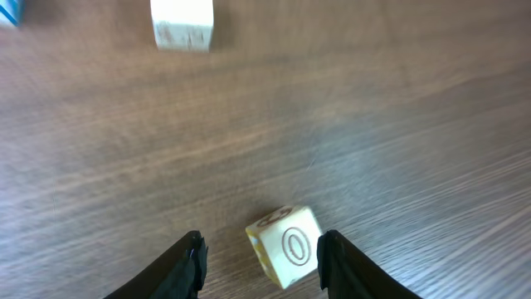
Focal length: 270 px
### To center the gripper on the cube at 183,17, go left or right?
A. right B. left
B

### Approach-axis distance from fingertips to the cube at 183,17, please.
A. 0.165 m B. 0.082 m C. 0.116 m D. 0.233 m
B

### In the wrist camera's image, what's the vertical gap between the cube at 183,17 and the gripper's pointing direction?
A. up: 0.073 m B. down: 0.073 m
A

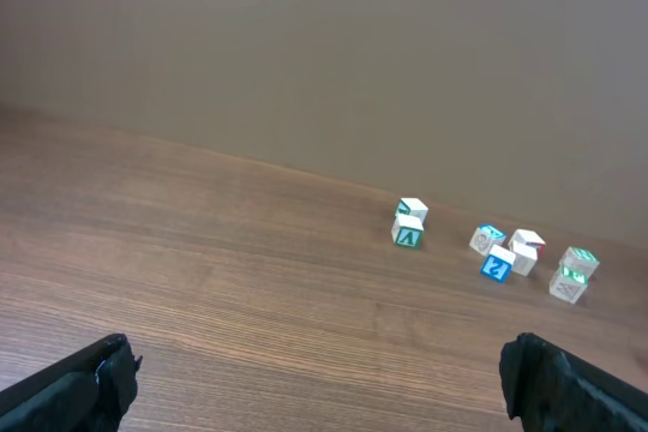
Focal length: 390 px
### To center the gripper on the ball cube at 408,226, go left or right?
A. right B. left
A

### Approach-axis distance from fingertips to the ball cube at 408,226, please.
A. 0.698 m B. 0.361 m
B

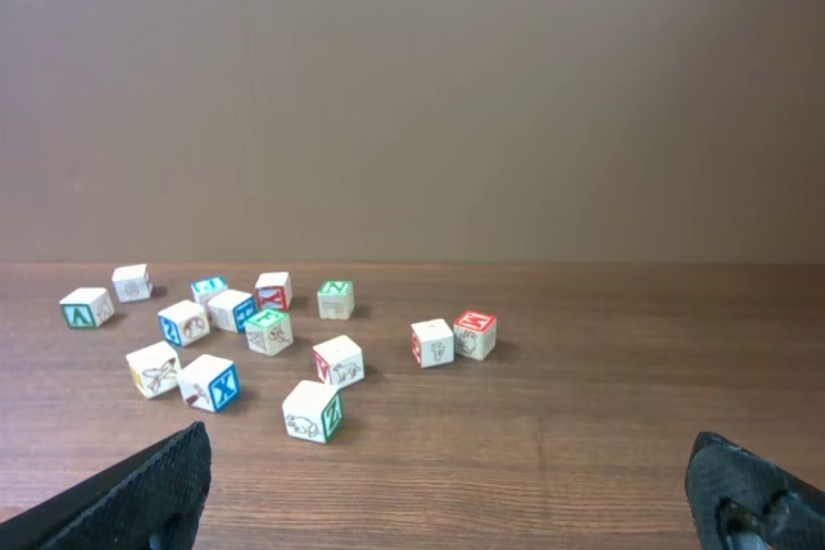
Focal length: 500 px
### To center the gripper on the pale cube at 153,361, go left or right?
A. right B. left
B

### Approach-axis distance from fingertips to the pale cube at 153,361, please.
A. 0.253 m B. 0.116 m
A

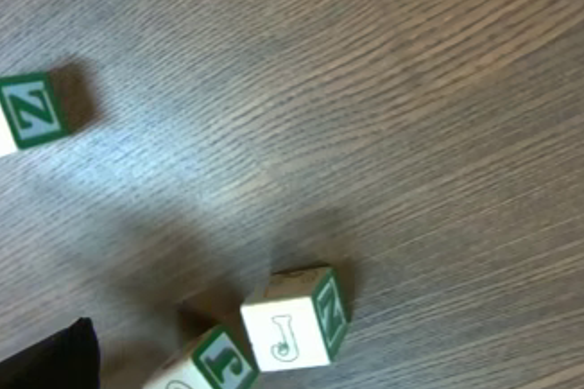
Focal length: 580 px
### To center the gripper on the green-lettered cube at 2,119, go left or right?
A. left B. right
A

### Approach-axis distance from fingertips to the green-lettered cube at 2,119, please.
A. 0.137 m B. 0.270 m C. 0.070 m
A

